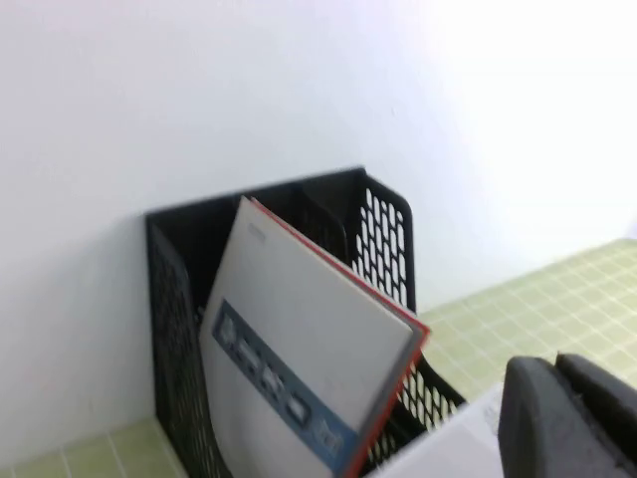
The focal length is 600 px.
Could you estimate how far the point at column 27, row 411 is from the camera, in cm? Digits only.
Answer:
60.1
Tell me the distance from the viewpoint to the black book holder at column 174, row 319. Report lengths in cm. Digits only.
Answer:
55.3
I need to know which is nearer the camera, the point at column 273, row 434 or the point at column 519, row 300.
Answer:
point at column 273, row 434
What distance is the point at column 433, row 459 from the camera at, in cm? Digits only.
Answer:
51.9
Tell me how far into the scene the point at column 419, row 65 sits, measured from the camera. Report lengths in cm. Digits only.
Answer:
64.4
